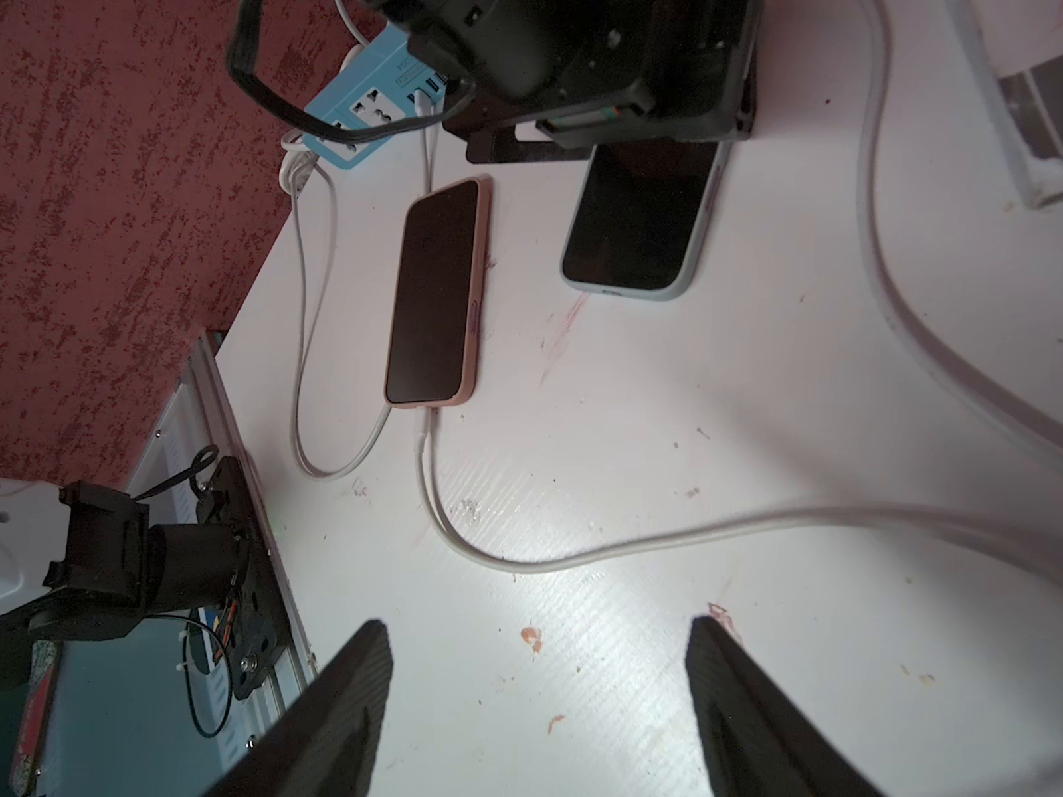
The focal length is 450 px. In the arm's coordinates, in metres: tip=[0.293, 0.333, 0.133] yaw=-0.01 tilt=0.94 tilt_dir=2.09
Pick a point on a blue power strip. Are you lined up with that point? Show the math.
Blue power strip: pixel (369, 95)
Spot straight below the gripper: (695, 597)
Error right in the picture ≈ -0.212 m
Error up in the picture ≈ 0.343 m
Picture right, in the arm's axes = (cos(yaw), sin(yaw)) = (cos(-0.01), sin(-0.01)) = (1.000, -0.010)
Picture up, in the arm's axes = (-sin(yaw), cos(yaw)) = (0.010, 1.000)
Move = error right * picture right + error up * picture up = -0.212 * (1.000, -0.010) + 0.343 * (0.010, 1.000) = (-0.209, 0.345) m
Goal = tip + move = (0.293, 0.333) + (-0.209, 0.345) = (0.084, 0.678) m
Length of the move = sqrt((-0.209)^2 + 0.345^2) = 0.403 m
Lined up (within 0.02 m)? 0.403 >= 0.02, so no
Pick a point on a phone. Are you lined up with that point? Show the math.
Phone: pixel (431, 369)
Spot straight below the gripper: (695, 597)
Error right in the picture ≈ -0.152 m
Error up in the picture ≈ 0.119 m
Picture right, in the arm's axes = (cos(yaw), sin(yaw)) = (cos(-0.01), sin(-0.01)) = (1.000, -0.010)
Picture up, in the arm's axes = (-sin(yaw), cos(yaw)) = (0.010, 1.000)
Move = error right * picture right + error up * picture up = -0.152 * (1.000, -0.010) + 0.119 * (0.010, 1.000) = (-0.151, 0.121) m
Goal = tip + move = (0.293, 0.333) + (-0.151, 0.121) = (0.142, 0.454) m
Length of the move = sqrt((-0.151)^2 + 0.121^2) = 0.193 m
Lined up (within 0.02 m)? 0.193 >= 0.02, so no
